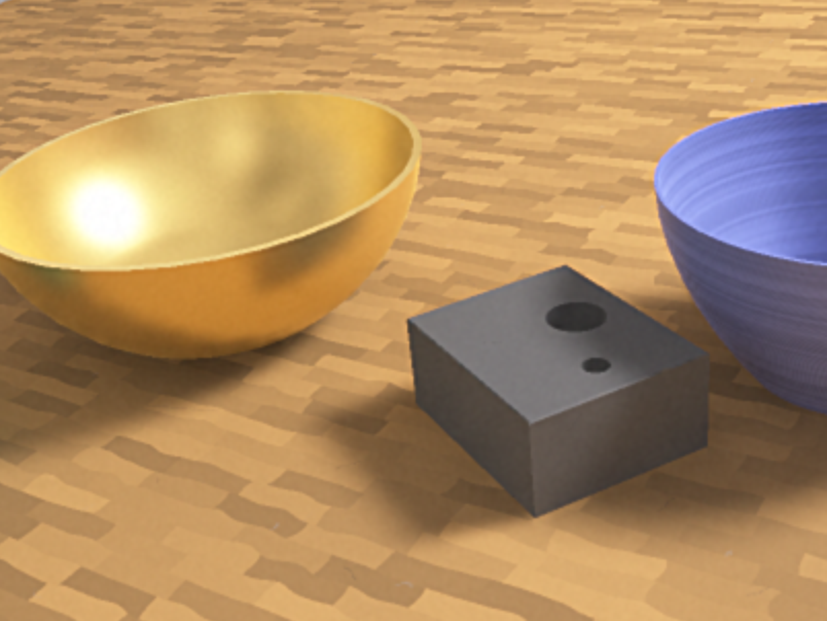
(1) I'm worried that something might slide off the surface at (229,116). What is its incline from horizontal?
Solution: 77 degrees
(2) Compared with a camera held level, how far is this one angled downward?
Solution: 29 degrees
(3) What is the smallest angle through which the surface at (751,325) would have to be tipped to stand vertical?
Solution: 23 degrees
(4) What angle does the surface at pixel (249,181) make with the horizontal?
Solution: 54 degrees
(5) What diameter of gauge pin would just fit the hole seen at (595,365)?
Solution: 0.008 m
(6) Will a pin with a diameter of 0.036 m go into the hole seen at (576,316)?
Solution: No
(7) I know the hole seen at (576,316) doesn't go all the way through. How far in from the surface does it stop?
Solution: 0.008 m
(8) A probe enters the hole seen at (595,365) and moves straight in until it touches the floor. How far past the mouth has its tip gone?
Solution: 0.004 m
